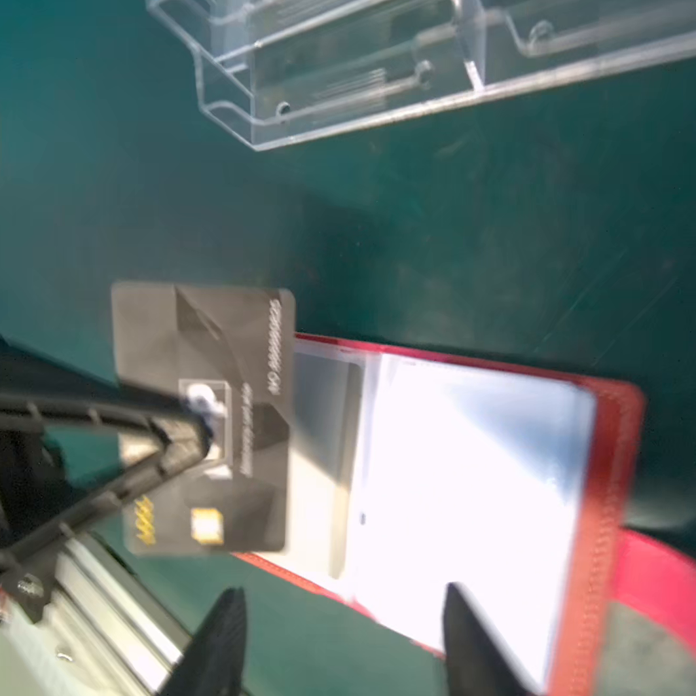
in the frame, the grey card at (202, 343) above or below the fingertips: above
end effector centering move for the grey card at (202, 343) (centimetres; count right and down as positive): -3.8, -3.6
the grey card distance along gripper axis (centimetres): 6.0
